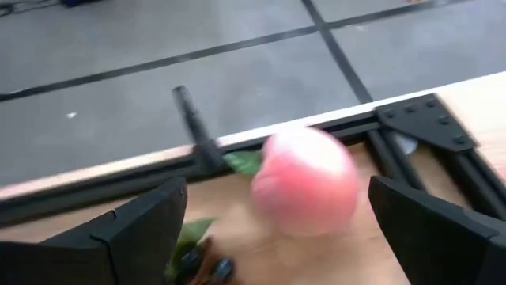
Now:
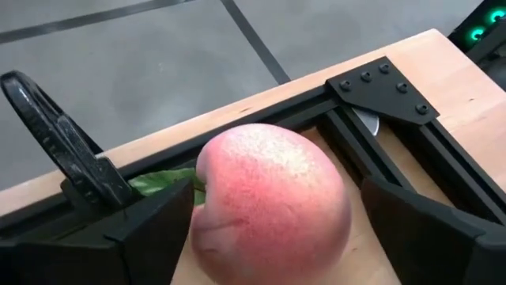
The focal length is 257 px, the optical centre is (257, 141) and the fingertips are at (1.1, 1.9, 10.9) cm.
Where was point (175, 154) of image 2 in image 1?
[255, 143]
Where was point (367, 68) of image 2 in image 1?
[413, 101]
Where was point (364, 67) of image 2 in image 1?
[411, 100]
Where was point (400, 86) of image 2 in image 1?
[441, 118]
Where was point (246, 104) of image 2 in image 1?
[310, 119]
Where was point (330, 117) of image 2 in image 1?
[371, 135]
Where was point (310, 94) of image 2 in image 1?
[359, 116]
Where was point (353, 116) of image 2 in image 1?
[391, 137]
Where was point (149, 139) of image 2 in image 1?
[242, 134]
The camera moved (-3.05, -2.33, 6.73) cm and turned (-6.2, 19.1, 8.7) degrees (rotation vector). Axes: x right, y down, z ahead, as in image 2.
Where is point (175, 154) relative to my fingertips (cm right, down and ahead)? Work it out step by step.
Same point in image 1: (255, 143)
Lens distortion: small
Without the rotation = (255, 143) rotated by (6.2, -19.1, -8.7) degrees = (164, 121)
Shift in y = 121 − 154 = -33 px
Pixels from centre = 121 − 141 = -20 px
Depth = (focal length × move down − pixels from centre × move ahead) / shift = (257 × (-2.33) − (-20) × 6.73) / (-33) = (-598.81 − (-134.6)) / (-33) = -464.21 / (-33) = 14.1 cm
Right of the camera = (x − centre x) × depth / focal length = (175 − 257) × 14.1 / 257 = -4.5 cm
Down from the camera = (y − centre y) × depth / focal length = (154 − 141) × 14.1 / 257 = 0.7 cm
From the fingertips = (right, down, depth) − fingertips = (-4.5, 0.7, 14.1) − (1.1, 1.9, 10.9) = (-5.6, -1.2, 3.2) cm
Between the fingers? no
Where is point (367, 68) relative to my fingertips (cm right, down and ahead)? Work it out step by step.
Same point in image 1: (413, 101)
Lens distortion: small
Without the rotation = (413, 101) rotated by (6.2, -19.1, -8.7) degrees = (306, 64)
Shift in x = 306 − 367 = -61 px
Pixels from centre = 306 − 257 = 49 px
Depth = (focal length × move right − pixels from centre × move ahead) / shift = (257 × (-3.05) − 49 × 6.73) / (-61) = (-783.85 − 329.77) / (-61) = -1113.62 / (-61) = 18.3 cm
Right of the camera = (x − centre x) × depth / focal length = (367 − 257) × 18.3 / 257 = 7.8 cm
Down from the camera = (y − centre y) × depth / focal length = (68 − 141) × 18.3 / 257 = -5.2 cm
From the fingertips = (right, down, depth) − fingertips = (7.8, -5.2, 18.3) − (1.1, 1.9, 10.9) = (6.7, -7.1, 7.4) cm
Between the fingers? no
